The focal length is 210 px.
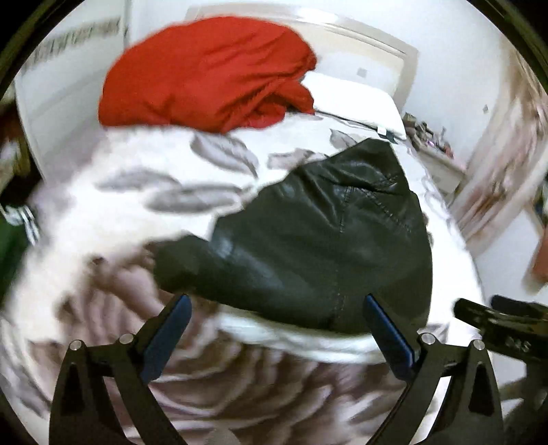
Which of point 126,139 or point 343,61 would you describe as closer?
point 126,139

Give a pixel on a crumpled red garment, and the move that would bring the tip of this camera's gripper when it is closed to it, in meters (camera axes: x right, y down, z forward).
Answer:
(205, 75), offset (-0.235, -0.561, 0.389)

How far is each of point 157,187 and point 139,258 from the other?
184mm

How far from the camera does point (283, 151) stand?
572 millimetres

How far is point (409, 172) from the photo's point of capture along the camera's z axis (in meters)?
0.674

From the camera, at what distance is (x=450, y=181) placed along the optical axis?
1109mm

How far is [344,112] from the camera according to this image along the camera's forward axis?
0.819 m

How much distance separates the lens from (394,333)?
79mm

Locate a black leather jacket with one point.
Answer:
(308,246)

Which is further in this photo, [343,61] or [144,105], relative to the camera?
[343,61]

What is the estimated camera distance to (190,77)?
51.3 centimetres

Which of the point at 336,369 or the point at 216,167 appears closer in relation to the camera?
the point at 336,369

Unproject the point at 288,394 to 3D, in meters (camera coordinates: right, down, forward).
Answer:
(0.016, 0.210, 0.218)

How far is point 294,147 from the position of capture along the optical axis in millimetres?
602

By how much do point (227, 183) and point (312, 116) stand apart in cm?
57.3

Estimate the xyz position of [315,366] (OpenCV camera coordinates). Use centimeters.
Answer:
(5.5, 18.3, 24.6)

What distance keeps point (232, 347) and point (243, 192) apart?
1.013ft

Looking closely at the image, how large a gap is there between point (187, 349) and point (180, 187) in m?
0.326

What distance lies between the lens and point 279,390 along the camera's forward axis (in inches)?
8.68
